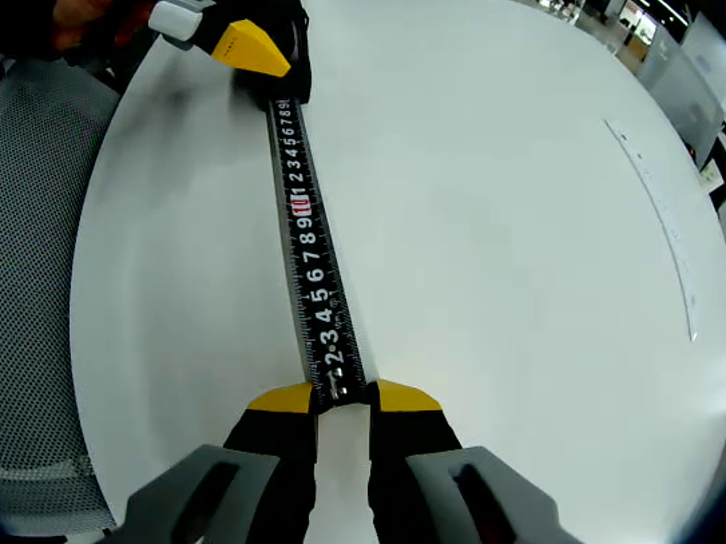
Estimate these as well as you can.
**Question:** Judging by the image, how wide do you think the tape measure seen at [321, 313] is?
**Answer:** 0.023 meters

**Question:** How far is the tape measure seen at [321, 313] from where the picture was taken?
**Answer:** 0.120 meters

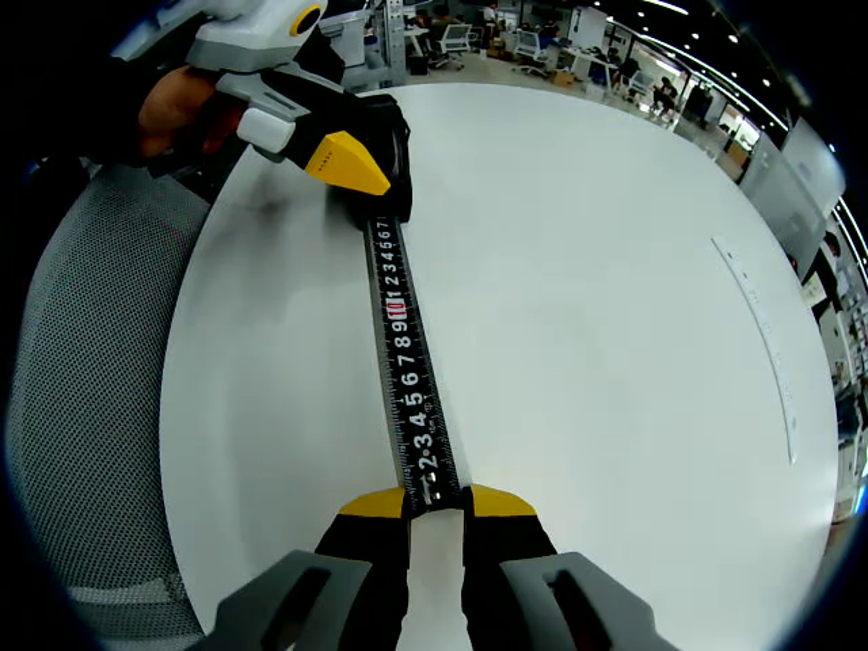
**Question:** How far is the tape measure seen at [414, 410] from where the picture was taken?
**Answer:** 0.121 meters

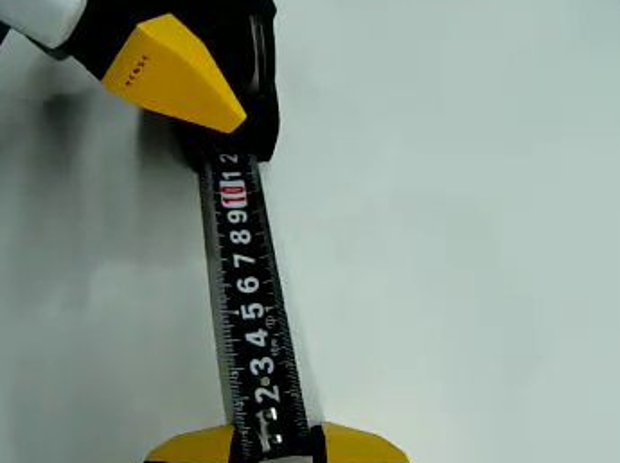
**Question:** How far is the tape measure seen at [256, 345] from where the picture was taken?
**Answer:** 0.121 meters

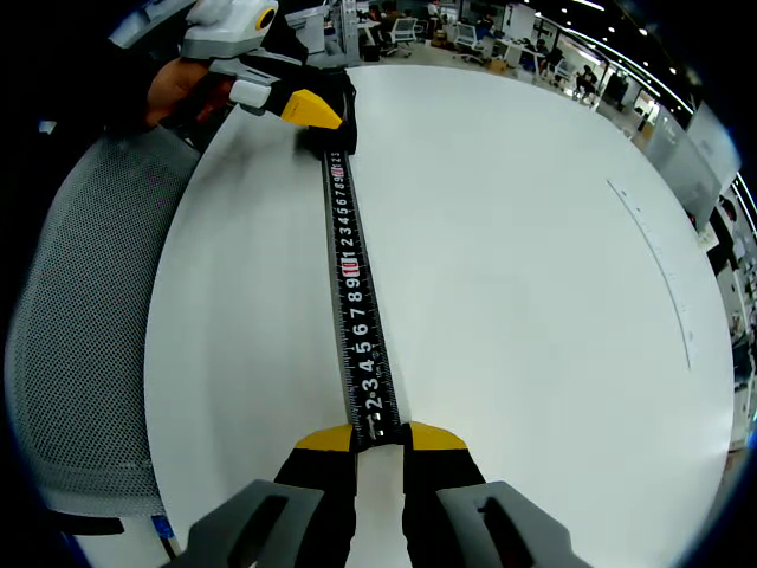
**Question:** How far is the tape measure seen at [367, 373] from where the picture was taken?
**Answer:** 0.117 meters

